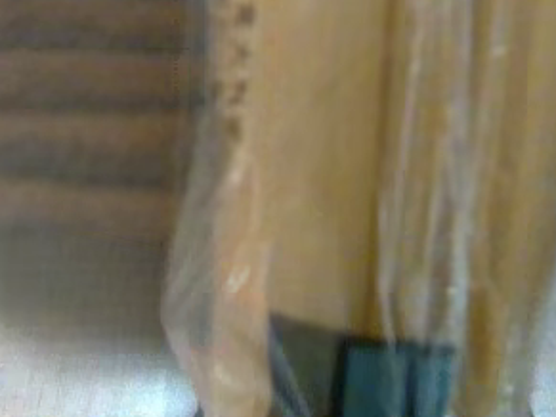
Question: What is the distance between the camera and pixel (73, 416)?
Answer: 12.1 centimeters

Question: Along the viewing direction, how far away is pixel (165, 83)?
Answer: 10.4 centimeters

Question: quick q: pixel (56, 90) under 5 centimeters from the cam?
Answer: no

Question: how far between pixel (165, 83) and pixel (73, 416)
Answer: 6.7 centimeters

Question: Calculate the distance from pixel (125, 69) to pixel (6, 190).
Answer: 3.0 centimeters

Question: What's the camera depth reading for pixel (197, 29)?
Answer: 10.2 centimeters

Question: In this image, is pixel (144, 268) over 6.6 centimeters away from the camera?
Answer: yes

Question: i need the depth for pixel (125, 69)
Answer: 10.4 centimeters

